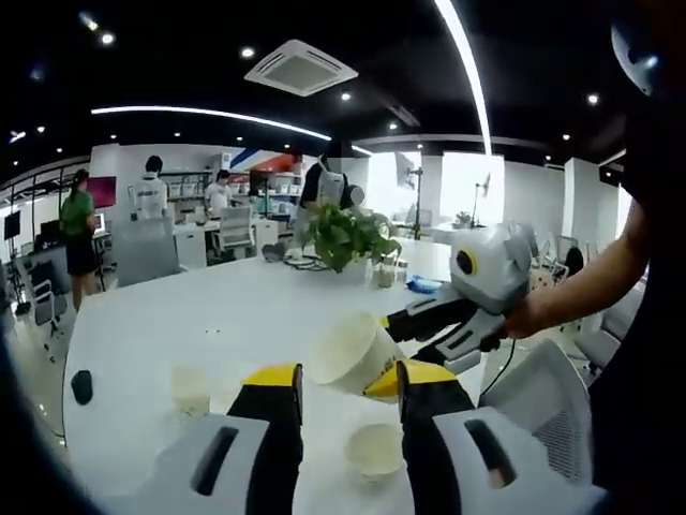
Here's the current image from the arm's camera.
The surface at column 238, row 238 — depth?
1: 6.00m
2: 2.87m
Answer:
2
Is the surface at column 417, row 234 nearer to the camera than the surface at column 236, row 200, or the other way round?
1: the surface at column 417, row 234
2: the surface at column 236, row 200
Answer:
1
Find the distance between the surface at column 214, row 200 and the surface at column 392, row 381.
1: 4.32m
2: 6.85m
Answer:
1
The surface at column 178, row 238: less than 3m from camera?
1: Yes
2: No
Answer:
1
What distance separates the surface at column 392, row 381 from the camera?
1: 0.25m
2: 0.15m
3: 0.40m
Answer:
2
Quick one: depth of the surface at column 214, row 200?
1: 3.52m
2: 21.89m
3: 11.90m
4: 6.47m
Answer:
1
